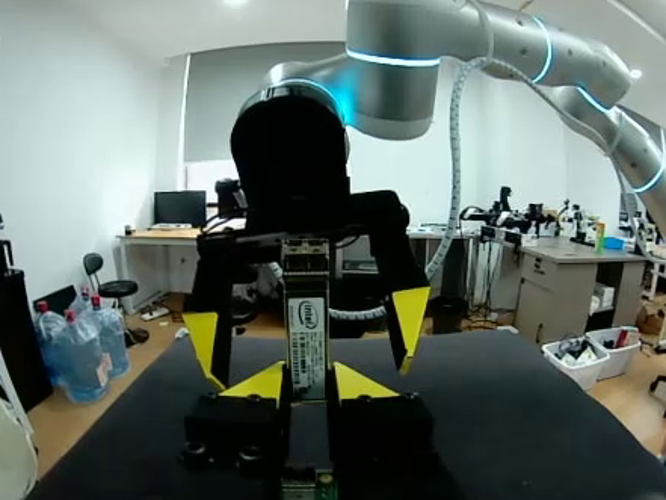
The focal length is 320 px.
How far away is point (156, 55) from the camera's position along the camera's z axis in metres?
2.466

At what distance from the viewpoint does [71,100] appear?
1.528m

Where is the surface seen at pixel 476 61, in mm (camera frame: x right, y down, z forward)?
(140, -177, 241)

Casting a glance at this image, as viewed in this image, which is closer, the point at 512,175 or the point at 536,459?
the point at 536,459

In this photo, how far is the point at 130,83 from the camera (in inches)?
85.94

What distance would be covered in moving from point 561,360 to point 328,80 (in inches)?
73.06

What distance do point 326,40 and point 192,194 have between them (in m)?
2.014

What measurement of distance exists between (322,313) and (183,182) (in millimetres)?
3242

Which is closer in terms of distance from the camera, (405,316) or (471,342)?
(405,316)

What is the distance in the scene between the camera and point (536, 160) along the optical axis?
2.594 m

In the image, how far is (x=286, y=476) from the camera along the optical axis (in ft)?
0.368

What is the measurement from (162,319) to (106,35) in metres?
2.544

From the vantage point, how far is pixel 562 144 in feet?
8.280

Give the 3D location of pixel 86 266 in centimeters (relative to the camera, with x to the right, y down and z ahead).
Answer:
(-168.6, 12.3, 170.9)

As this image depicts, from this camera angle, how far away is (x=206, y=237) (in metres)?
0.191

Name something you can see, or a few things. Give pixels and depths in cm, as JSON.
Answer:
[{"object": "slim silver metal optical module", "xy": [305, 325], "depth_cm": 10.7}]

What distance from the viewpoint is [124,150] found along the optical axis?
7.501 feet

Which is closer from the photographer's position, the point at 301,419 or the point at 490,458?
the point at 490,458
